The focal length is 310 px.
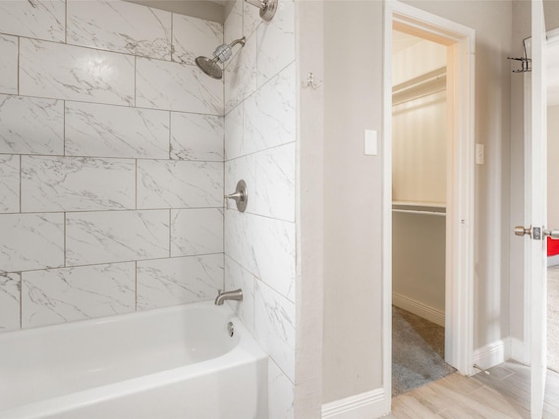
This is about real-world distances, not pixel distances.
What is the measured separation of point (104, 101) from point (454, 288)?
7.90 feet

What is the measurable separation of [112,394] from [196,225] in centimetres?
112

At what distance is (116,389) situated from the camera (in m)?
1.15

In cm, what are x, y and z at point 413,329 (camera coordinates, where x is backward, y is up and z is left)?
(-260, -99, -110)

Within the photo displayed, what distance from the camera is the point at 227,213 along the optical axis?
6.91ft

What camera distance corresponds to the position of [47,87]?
5.53ft

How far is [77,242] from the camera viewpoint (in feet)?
5.81

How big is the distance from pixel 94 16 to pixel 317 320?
2.02m

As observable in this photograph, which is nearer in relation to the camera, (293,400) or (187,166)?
(293,400)

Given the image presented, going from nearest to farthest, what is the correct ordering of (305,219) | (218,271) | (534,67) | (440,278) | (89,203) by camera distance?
1. (305,219)
2. (534,67)
3. (89,203)
4. (218,271)
5. (440,278)

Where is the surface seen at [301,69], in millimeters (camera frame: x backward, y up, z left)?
(-1190, 532, -81)

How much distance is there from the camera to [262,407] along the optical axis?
143 centimetres

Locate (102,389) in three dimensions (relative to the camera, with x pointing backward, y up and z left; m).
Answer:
(-1.15, -0.66, 0.65)

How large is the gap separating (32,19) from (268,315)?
1.97 meters

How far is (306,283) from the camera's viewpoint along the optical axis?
4.04ft

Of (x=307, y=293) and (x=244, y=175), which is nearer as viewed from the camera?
(x=307, y=293)

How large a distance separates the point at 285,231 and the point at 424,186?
2.06 m

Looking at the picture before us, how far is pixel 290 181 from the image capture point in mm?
1250

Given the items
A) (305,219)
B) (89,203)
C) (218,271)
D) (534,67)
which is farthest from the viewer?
(218,271)

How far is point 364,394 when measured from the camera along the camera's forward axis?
159 cm

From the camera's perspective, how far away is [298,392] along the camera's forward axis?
123cm

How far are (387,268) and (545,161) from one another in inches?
35.6

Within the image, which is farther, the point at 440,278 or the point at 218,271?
the point at 440,278
